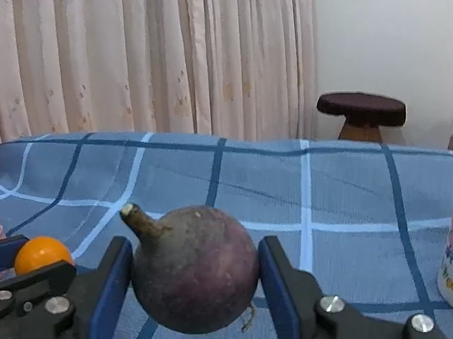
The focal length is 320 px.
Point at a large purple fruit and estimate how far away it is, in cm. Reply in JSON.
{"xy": [195, 264], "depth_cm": 9.7}
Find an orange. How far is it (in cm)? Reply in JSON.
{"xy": [39, 252], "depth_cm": 15.6}
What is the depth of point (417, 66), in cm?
181.3
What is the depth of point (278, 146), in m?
0.378
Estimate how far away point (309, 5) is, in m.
2.087
